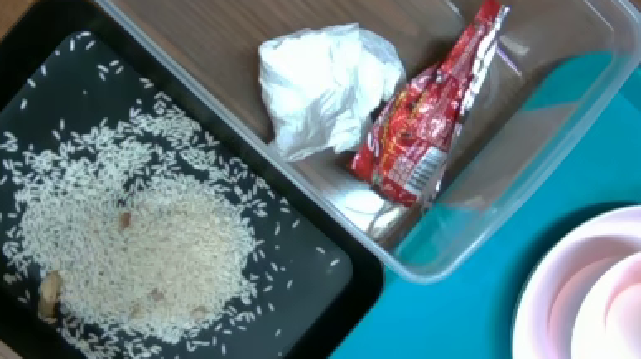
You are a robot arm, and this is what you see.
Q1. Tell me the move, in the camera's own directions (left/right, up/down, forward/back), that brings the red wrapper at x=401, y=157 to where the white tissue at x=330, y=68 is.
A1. left 5 centimetres, up 5 centimetres and back 2 centimetres

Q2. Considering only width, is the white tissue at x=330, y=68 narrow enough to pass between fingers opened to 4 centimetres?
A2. nope

